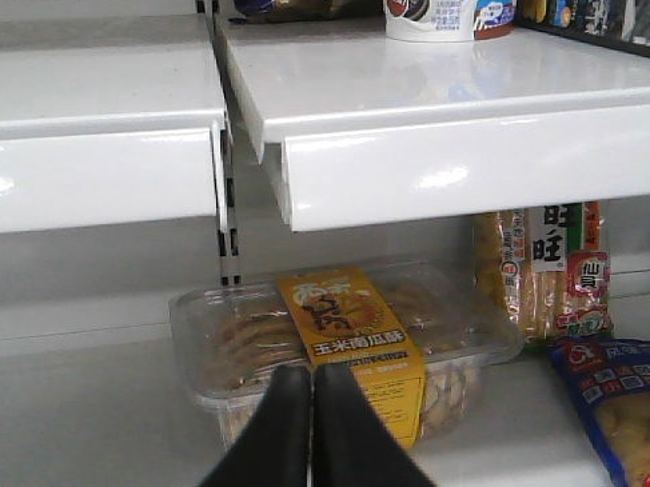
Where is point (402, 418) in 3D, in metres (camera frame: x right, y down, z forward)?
(0.053, 0.121, 0.459)

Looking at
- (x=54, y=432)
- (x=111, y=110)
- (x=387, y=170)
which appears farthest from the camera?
(x=54, y=432)

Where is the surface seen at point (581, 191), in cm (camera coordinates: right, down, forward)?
(8.1, -1.6, 21.2)

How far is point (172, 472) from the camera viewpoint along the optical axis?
1.552ft

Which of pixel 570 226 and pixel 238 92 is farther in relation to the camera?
pixel 570 226

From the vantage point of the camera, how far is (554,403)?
0.536 meters

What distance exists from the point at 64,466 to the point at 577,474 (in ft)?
1.198

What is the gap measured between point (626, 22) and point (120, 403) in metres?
0.457

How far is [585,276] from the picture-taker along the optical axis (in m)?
0.585

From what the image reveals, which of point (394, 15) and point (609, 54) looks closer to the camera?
point (609, 54)

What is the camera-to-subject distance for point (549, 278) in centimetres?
58.3

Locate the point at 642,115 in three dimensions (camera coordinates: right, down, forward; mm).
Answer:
(99, -40, 211)

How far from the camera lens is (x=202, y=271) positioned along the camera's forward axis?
61.6 cm

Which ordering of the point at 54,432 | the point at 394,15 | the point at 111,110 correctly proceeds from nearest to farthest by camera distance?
the point at 111,110
the point at 394,15
the point at 54,432

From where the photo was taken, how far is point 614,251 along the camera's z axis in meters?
0.689

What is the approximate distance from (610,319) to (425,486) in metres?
0.568

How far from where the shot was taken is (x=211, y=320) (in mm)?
500

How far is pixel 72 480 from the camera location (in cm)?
47.0

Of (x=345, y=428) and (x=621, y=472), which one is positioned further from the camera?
(x=621, y=472)

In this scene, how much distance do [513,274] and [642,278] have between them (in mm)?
209

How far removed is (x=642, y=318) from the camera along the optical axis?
2.148 ft

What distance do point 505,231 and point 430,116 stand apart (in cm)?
39.0

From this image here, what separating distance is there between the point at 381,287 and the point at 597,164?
328 millimetres
